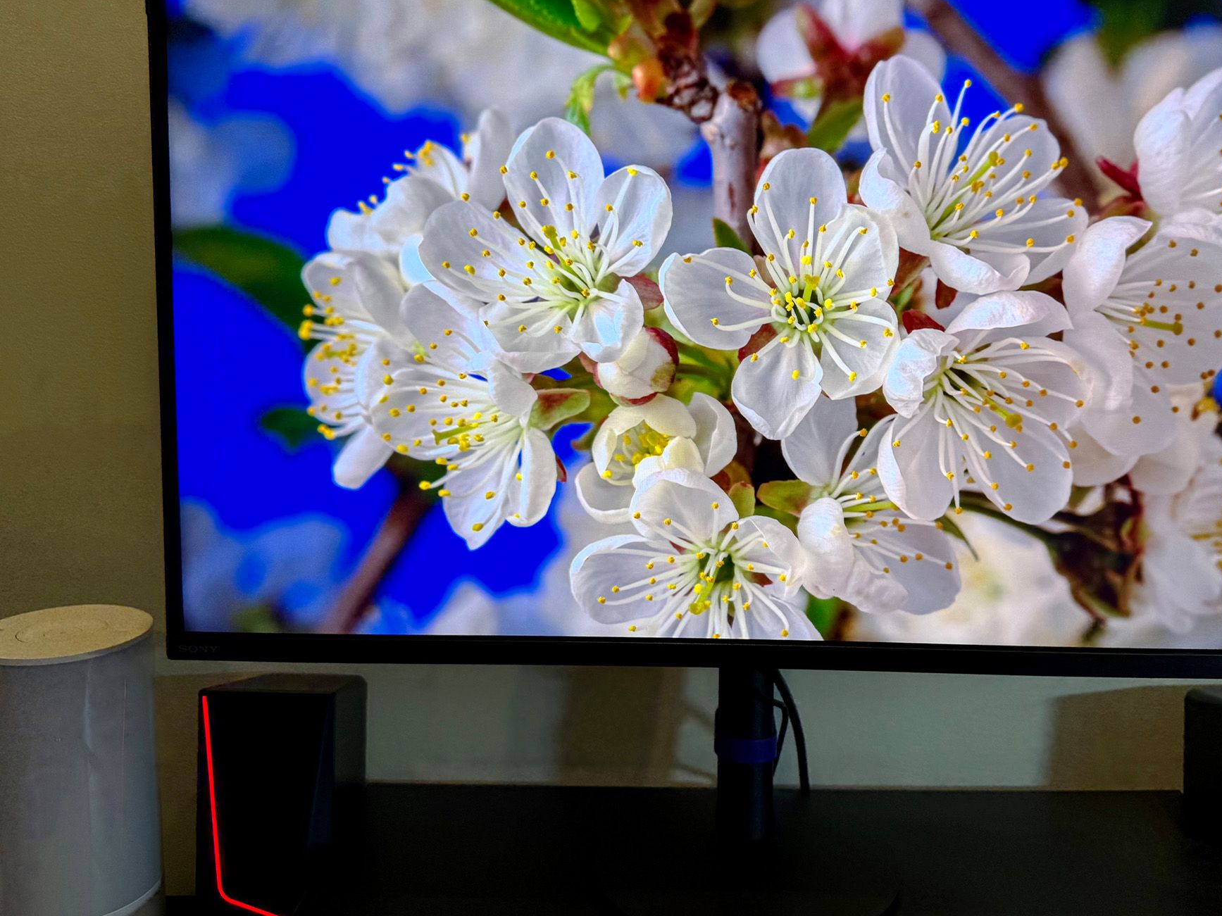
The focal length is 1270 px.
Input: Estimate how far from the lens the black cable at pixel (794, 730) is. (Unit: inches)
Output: 33.2 in.
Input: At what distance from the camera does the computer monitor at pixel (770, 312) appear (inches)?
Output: 28.0 in.
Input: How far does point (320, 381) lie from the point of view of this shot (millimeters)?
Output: 745 mm.
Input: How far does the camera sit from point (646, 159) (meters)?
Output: 0.723 m.
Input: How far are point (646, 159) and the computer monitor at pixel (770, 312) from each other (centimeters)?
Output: 11.3 cm.
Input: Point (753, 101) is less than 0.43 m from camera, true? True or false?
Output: False.
